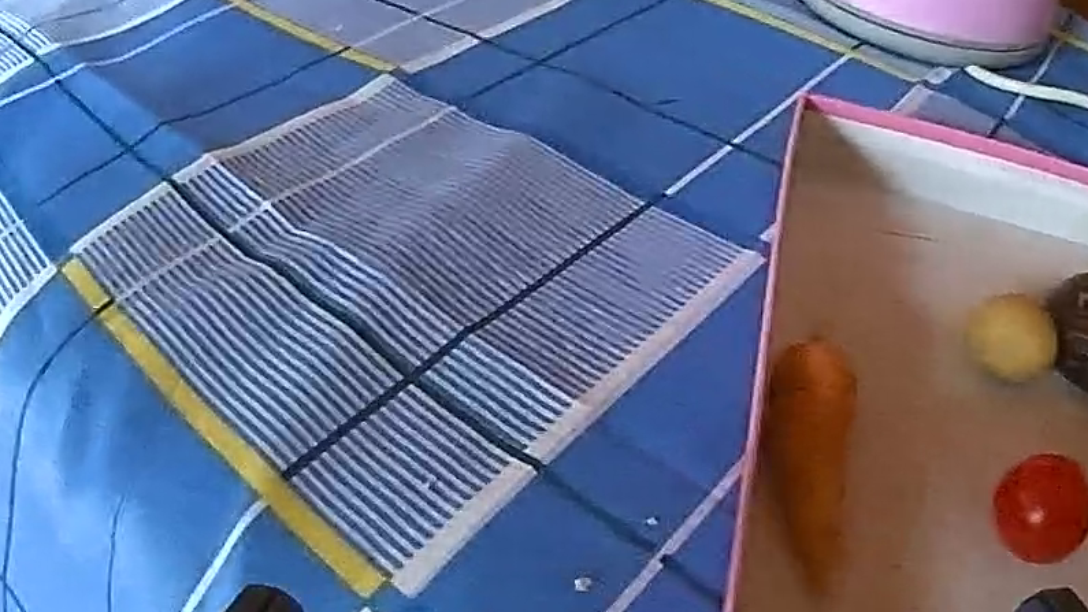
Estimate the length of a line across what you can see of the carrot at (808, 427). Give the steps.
Physical span ≈ 5.2 cm
Edges: (797, 561), (817, 337)
Span in the image = √((817 − 797)² + (561 − 337)²) = 225 px
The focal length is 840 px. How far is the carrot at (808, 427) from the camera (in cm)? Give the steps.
Depth = focal length × physical span ÷ span in the image = 840 × 5.2 ÷ 225 = 19.4 cm
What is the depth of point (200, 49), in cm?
33.2
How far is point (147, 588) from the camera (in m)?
0.172
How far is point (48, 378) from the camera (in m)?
0.201
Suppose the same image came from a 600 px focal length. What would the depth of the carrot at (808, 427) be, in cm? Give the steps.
Depth = focal length × physical span ÷ span in the image = 600 × 5.2 ÷ 225 = 13.9 cm
